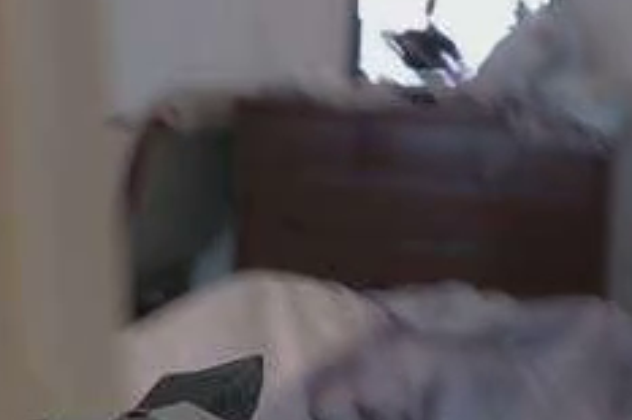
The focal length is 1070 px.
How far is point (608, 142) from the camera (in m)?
3.044
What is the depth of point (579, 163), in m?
3.075
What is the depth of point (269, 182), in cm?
325.0
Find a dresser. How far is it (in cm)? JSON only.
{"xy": [397, 193], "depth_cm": 318.3}
